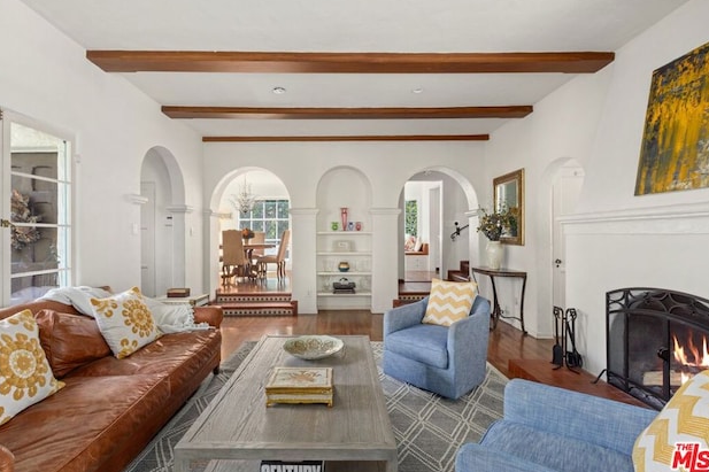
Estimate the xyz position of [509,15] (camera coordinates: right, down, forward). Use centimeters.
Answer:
(110, -156, 255)

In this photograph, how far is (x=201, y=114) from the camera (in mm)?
4466

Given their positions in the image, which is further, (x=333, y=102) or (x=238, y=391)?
(x=333, y=102)

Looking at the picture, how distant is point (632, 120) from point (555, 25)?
91 centimetres

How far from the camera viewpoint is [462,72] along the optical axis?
3.29 meters

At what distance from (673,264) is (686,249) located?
0.14 m

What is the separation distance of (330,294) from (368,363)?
370 centimetres

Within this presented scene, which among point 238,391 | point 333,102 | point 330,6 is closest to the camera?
point 238,391

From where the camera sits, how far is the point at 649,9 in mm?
2453

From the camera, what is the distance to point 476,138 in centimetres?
564

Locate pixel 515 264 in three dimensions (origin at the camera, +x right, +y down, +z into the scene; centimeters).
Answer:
(217, 39, 483)

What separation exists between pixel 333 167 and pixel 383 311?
2.44m

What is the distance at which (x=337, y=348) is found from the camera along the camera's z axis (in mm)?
2340

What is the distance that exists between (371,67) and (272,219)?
789 centimetres

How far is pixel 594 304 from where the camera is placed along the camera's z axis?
2970mm

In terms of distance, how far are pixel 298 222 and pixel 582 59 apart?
4.14 m

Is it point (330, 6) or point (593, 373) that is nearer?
point (330, 6)

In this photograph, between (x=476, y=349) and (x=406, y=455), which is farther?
(x=476, y=349)

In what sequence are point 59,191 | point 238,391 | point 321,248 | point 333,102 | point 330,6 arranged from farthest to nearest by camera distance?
point 321,248, point 333,102, point 59,191, point 330,6, point 238,391

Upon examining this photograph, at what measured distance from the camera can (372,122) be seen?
4949 millimetres

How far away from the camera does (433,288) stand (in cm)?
339

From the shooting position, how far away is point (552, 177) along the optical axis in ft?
14.0

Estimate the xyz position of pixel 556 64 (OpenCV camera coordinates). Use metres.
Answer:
(1.76, -1.49, 3.11)
